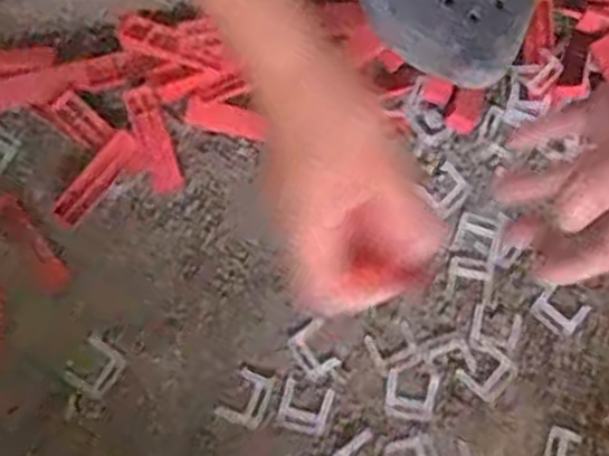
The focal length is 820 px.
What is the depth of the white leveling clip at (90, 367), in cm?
53.1
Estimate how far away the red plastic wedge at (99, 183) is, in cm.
57.0
